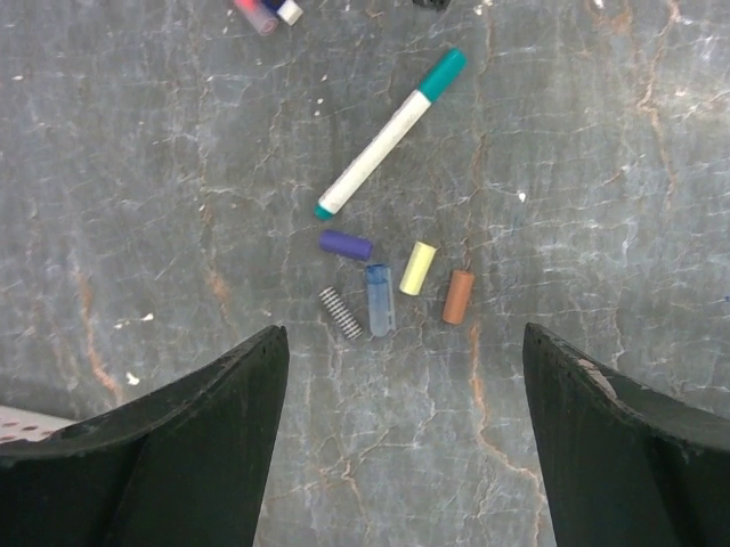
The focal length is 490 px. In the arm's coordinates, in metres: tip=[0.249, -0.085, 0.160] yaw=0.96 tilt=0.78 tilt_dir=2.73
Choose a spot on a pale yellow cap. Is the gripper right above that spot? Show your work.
Pale yellow cap: pixel (421, 259)
Spot straight below the gripper: (452, 276)
Error right in the image ≈ -0.019 m
Error up in the image ≈ 0.010 m
Image right, in the arm's axes = (cos(yaw), sin(yaw)) = (cos(0.96), sin(0.96)) = (0.574, 0.819)
Image up, in the arm's axes = (-sin(yaw), cos(yaw)) = (-0.819, 0.574)
Move = error right × image right + error up × image up = -0.019 × (0.574, 0.819) + 0.010 × (-0.819, 0.574) = (-0.019, -0.010) m
New position = tip + move = (0.249, -0.085) + (-0.019, -0.010) = (0.230, -0.095) m
Distance to move = √((-0.019)² + (-0.010)²) = 0.021 m
Lined up (within 0.02 m)? 0.021 ≥ 0.02, so no
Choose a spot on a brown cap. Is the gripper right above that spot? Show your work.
Brown cap: pixel (461, 282)
Spot straight below the gripper: (452, 276)
Error right in the image ≈ 0.005 m
Error up in the image ≈ -0.003 m
Image right, in the arm's axes = (cos(yaw), sin(yaw)) = (cos(0.96), sin(0.96)) = (0.574, 0.819)
Image up, in the arm's axes = (-sin(yaw), cos(yaw)) = (-0.819, 0.574)
Move = error right × image right + error up × image up = 0.005 × (0.574, 0.819) + (-0.003) × (-0.819, 0.574) = (0.005, 0.002) m
New position = tip + move = (0.249, -0.085) + (0.005, 0.002) = (0.254, -0.083) m
Distance to move = √(0.005² + 0.002²) = 0.005 m
Lined up (within 0.02 m)? 0.005 < 0.02, so yes
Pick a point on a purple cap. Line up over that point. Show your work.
Purple cap: pixel (337, 242)
Spot straight below the gripper: (452, 276)
Error right in the image ≈ -0.069 m
Error up in the image ≈ 0.020 m
Image right, in the arm's axes = (cos(yaw), sin(yaw)) = (cos(0.96), sin(0.96)) = (0.574, 0.819)
Image up, in the arm's axes = (-sin(yaw), cos(yaw)) = (-0.819, 0.574)
Move = error right × image right + error up × image up = -0.069 × (0.574, 0.819) + 0.020 × (-0.819, 0.574) = (-0.056, -0.045) m
New position = tip + move = (0.249, -0.085) + (-0.056, -0.045) = (0.193, -0.130) m
Distance to move = √((-0.056)² + (-0.045)²) = 0.072 m
Already lined up (within 0.02 m)? 0.072 ≥ 0.02, so no
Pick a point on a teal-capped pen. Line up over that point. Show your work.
Teal-capped pen: pixel (440, 76)
Spot straight below the gripper: (452, 276)
Error right in the image ≈ -0.007 m
Error up in the image ≈ 0.113 m
Image right, in the arm's axes = (cos(yaw), sin(yaw)) = (cos(0.96), sin(0.96)) = (0.574, 0.819)
Image up, in the arm's axes = (-sin(yaw), cos(yaw)) = (-0.819, 0.574)
Move = error right × image right + error up × image up = -0.007 × (0.574, 0.819) + 0.113 × (-0.819, 0.574) = (-0.097, 0.059) m
New position = tip + move = (0.249, -0.085) + (-0.097, 0.059) = (0.152, -0.026) m
Distance to move = √((-0.097)² + 0.059²) = 0.114 m
Already lined up (within 0.02 m)? 0.114 ≥ 0.02, so no
